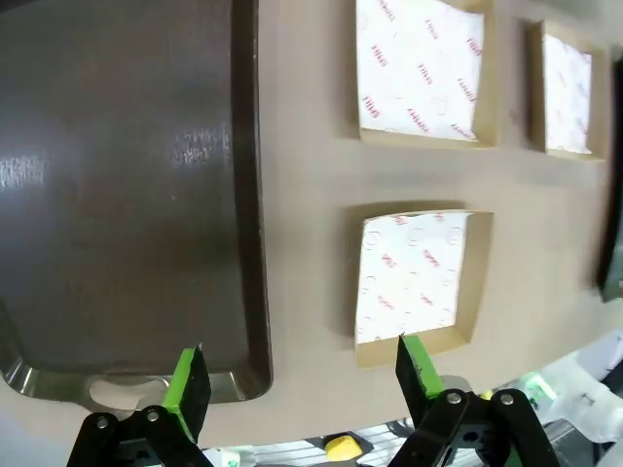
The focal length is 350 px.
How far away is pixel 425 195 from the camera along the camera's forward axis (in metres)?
0.30

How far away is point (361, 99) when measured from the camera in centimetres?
25.7

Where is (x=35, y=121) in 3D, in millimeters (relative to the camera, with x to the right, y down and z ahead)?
(-215, -91, 203)

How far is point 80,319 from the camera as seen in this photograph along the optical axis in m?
0.26

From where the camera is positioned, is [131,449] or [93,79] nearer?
[131,449]

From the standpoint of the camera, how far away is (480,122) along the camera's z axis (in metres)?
0.28

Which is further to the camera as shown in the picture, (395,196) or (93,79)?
(395,196)

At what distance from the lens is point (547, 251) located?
0.36 m

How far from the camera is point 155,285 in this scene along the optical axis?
10.49 inches

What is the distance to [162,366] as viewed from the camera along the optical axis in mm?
291

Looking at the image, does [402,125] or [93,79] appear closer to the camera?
[93,79]

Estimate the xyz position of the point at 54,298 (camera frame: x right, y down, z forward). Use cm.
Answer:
(-22.6, 5.3, 24.9)

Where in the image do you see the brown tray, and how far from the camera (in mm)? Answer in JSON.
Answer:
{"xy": [118, 175], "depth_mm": 234}

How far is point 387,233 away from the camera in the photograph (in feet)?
0.99

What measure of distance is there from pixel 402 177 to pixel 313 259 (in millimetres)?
102

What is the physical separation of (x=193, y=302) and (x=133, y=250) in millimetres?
65

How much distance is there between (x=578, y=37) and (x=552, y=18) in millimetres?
54

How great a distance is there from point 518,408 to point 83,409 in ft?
1.30
